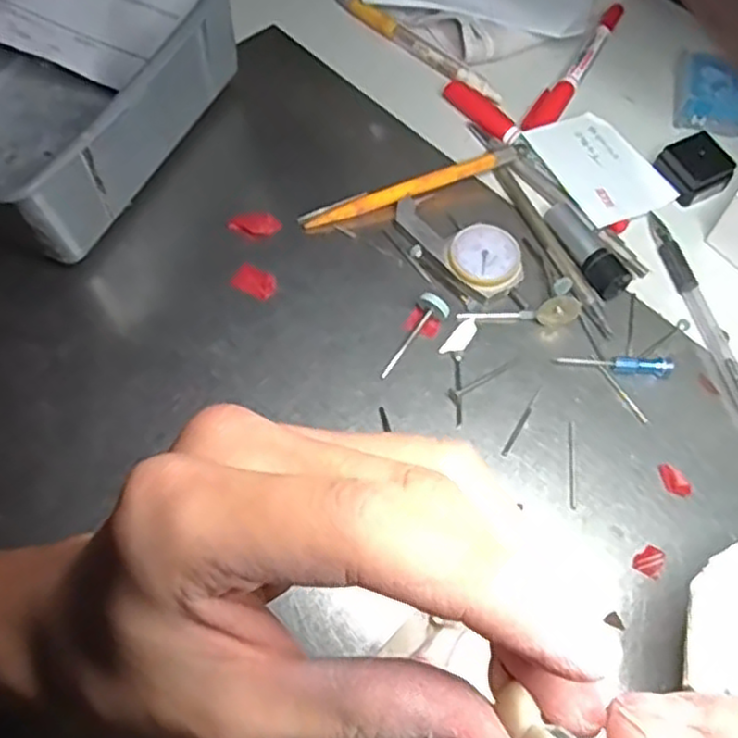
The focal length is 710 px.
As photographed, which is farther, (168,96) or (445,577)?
(168,96)

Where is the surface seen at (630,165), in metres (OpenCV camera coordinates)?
(0.155, -0.121, 0.421)

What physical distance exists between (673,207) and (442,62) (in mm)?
171

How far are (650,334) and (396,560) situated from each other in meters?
0.299

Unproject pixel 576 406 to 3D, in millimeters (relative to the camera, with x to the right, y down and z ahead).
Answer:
(103, 19, 348)

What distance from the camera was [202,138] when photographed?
425mm

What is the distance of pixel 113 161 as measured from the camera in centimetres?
35.9

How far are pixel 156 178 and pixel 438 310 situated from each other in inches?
7.03

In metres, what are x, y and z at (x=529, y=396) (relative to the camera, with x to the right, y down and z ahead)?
(0.080, 0.014, 0.350)

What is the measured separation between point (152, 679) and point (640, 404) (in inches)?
10.92

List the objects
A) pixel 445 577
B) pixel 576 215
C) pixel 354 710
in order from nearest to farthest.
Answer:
pixel 445 577, pixel 354 710, pixel 576 215

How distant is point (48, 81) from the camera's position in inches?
17.84

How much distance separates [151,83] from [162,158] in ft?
0.182

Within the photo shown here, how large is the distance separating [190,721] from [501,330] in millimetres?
264

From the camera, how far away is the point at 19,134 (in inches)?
16.84

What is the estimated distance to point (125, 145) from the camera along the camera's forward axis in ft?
1.189

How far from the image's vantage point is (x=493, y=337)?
0.364 metres

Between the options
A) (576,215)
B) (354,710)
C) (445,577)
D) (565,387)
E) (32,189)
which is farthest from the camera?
(576,215)

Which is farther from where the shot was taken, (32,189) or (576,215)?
(576,215)

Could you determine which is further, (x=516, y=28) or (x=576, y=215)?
(x=516, y=28)

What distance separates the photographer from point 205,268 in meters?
0.380

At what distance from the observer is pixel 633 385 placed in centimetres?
35.3

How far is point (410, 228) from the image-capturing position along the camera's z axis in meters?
0.391
